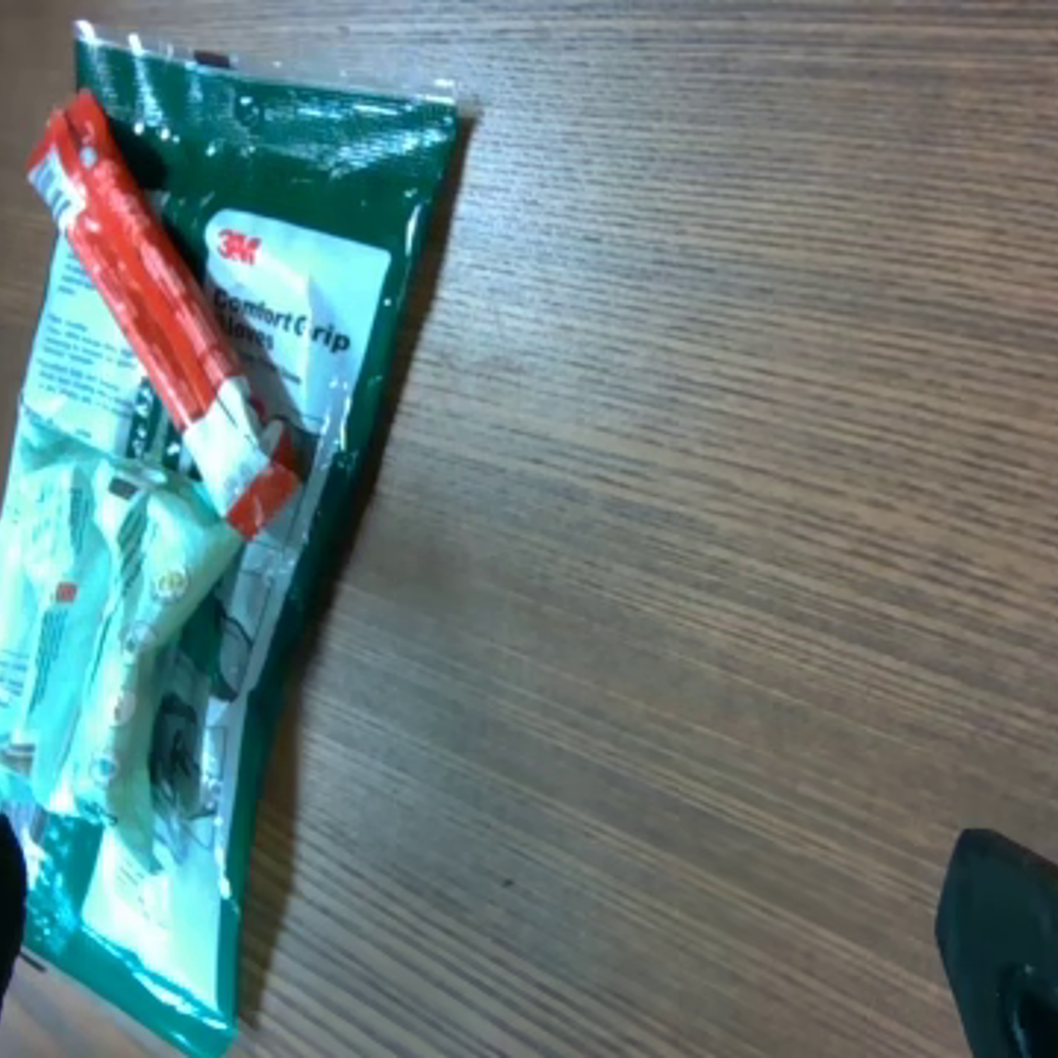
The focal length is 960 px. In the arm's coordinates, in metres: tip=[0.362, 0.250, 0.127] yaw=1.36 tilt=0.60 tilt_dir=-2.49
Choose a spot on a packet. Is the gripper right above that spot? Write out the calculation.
Packet: pixel (286, 171)
Going straight down, the gripper lands at: (765, 653)
Offset right in the picture ≈ -0.133 m
Offset up in the picture ≈ 0.126 m
Picture right, in the arm's axes = (cos(yaw), sin(yaw)) = (cos(1.36), sin(1.36)) = (0.209, 0.978)
Picture up, in the arm's axes = (-sin(yaw), cos(yaw)) = (-0.978, 0.209)
Move = offset right · picture right + offset up · picture up = -0.133 · (0.209, 0.978) + 0.126 · (-0.978, 0.209) = (-0.151, -0.104) m
New position = tip + move = (0.362, 0.250) + (-0.151, -0.104) = (0.211, 0.146) m
Distance to move = √((-0.151)² + (-0.104)²) = 0.183 m
Lined up (within 0.02 m)? 0.183 ≥ 0.02, so no
